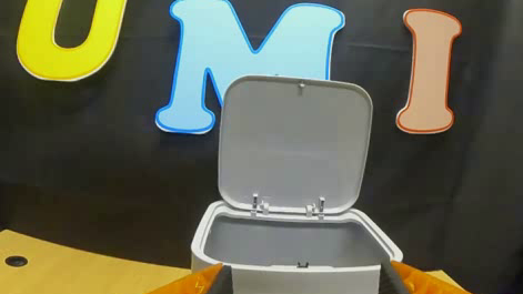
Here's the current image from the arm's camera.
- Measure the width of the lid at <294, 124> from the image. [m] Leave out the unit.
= 0.186
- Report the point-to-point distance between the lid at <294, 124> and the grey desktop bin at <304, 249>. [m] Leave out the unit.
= 0.194
